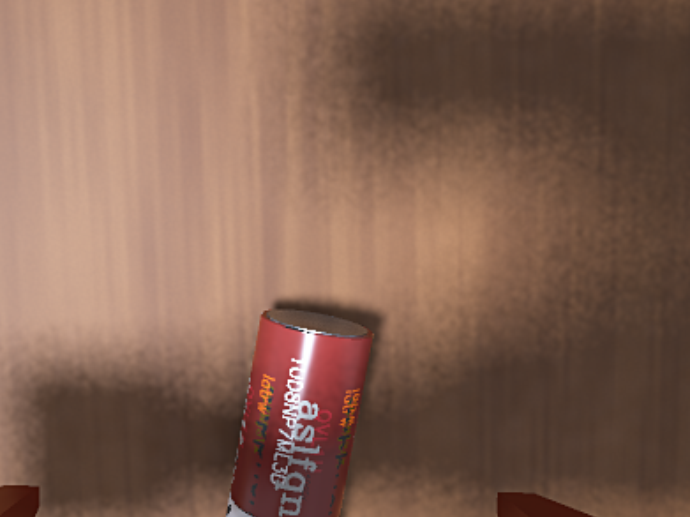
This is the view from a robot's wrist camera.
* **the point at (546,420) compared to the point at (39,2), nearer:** The point at (39,2).
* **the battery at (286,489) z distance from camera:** 13.3 centimeters.
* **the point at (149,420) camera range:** 14.8 centimeters.
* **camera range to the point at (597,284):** 16.0 centimeters.
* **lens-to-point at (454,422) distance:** 15.9 centimeters.
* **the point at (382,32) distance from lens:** 14.7 centimeters.
